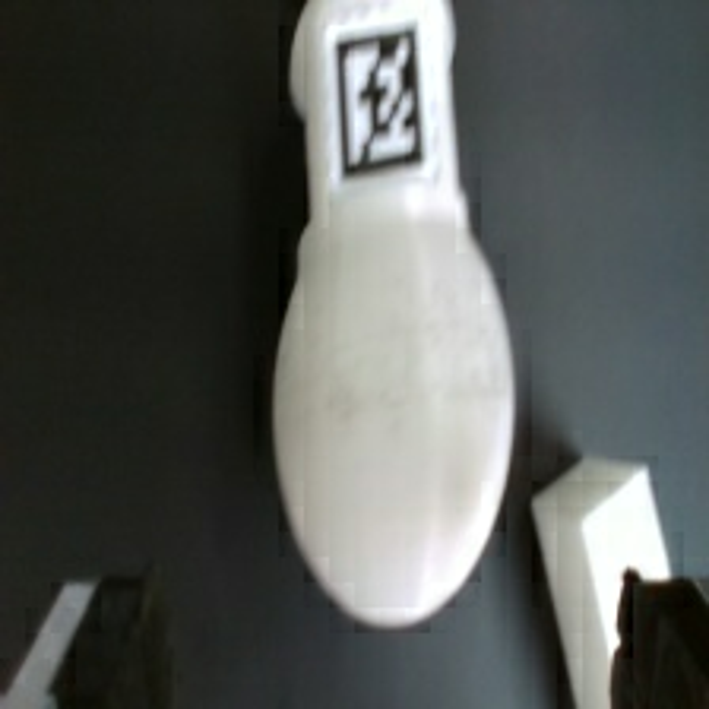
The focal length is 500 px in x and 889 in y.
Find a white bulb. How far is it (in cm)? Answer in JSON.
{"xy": [394, 403], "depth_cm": 10.1}
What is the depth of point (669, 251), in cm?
17.2
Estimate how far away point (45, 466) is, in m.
0.148
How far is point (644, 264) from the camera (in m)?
0.171
